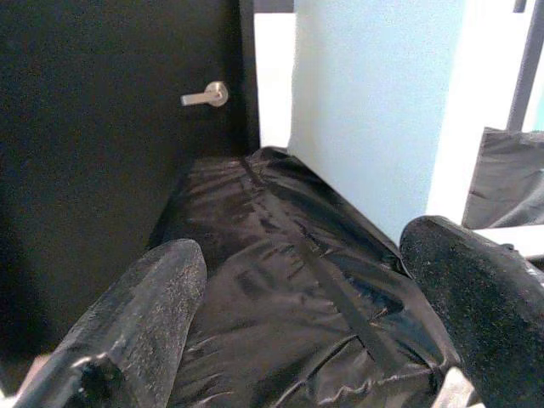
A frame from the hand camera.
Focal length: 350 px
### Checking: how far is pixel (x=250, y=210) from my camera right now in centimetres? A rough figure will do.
50

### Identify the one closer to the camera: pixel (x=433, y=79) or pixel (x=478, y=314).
pixel (x=478, y=314)

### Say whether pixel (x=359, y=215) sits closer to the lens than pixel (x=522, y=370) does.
No.

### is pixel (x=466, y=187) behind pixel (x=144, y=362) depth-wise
Yes.

